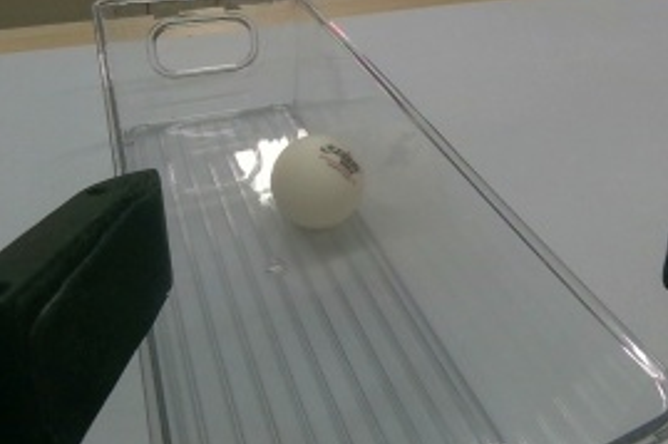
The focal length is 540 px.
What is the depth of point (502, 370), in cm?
18.5
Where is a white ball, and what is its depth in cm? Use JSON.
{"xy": [316, 174], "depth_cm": 21.9}
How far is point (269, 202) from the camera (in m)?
0.26
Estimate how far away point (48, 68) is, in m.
0.35
